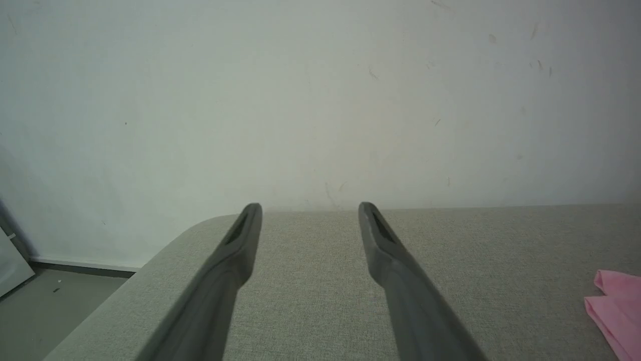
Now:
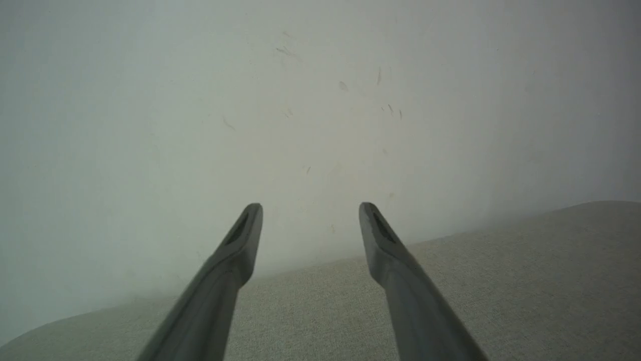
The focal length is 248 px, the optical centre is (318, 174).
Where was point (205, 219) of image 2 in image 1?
[339, 155]
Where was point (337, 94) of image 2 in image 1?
[484, 47]
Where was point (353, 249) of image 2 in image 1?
[465, 203]
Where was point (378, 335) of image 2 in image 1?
[506, 256]
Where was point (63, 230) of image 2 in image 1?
[236, 150]
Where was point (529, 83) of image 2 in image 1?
out of view
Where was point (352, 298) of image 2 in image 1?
[478, 230]
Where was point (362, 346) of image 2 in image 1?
[492, 260]
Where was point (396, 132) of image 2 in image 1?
[541, 91]
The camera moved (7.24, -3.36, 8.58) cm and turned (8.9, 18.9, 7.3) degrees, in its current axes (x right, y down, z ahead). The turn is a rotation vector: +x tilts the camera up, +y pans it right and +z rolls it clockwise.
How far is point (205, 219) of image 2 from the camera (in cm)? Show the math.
In image 1: (339, 155)
Lens distortion: small
With the camera's turn undone = (339, 155) rotated by (-8.9, -18.9, -7.3) degrees = (256, 197)
Parallax in x = 256 - 205 = 51 px
Pixels from centre = 256 - 318 = -62 px
Depth = (focal length · move right - pixels from centre · move ahead) / parallax = (248 · 7.24 - (-62) · 8.58) / 51 = (1795.52 - (-531.96)) / 51 = 2327.48 / 51 = 45.6 cm
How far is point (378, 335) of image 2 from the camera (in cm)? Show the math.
In image 1: (506, 256)
Lens distortion: small
With the camera's turn undone = (506, 256) rotated by (-8.9, -18.9, -7.3) degrees = (415, 265)
Parallax in y = 265 - 335 = -70 px
Pixels from centre = 265 - 174 = 91 px
Depth = (focal length · move down - pixels from centre · move ahead) / parallax = (248 · (-3.36) - 91 · 8.58) / (-70) = (-833.28 - 780.78) / (-70) = -1614.06 / (-70) = 23.1 cm
